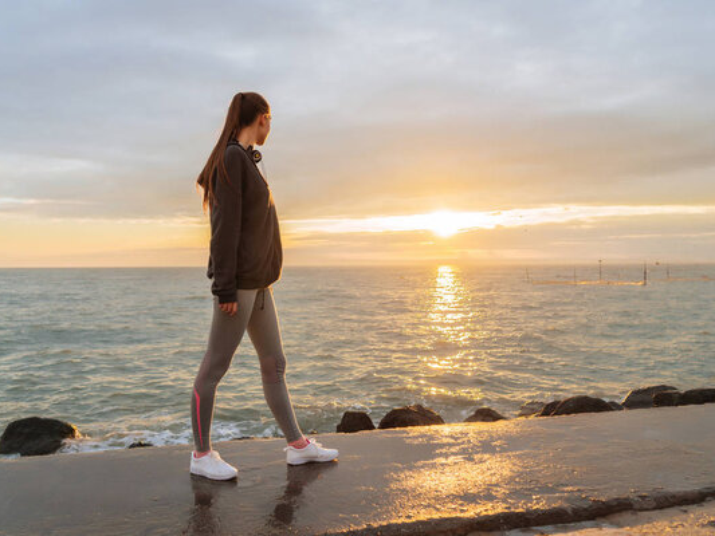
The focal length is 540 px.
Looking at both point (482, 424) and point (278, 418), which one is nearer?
point (278, 418)

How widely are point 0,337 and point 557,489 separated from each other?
99.7 ft

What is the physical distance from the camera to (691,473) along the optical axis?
314cm

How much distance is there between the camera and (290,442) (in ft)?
11.5

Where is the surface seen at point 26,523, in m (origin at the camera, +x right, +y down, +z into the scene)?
(-1.63, 1.26, 2.70)

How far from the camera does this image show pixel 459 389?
44.9ft

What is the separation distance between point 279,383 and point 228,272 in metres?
0.85

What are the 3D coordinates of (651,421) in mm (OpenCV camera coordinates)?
(2331, 1219, 4275)

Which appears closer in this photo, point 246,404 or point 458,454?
point 458,454

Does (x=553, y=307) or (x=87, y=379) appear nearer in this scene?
(x=87, y=379)

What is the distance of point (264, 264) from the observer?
322cm

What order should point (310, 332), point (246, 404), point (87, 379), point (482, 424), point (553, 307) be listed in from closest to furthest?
point (482, 424)
point (246, 404)
point (87, 379)
point (310, 332)
point (553, 307)

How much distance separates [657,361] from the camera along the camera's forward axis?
18260 mm

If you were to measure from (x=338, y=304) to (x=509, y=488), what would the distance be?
150ft

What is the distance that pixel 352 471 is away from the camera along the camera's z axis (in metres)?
3.31

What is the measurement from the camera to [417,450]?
3.65 meters

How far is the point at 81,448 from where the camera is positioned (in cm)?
789

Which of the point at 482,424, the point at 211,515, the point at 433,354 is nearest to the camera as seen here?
the point at 211,515

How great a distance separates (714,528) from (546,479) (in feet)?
2.68

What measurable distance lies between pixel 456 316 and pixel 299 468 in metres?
34.7

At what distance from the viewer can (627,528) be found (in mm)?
2579

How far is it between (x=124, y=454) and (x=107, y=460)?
12 centimetres

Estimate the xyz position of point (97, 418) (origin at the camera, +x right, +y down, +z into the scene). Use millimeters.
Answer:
(-5422, 3147, 11417)
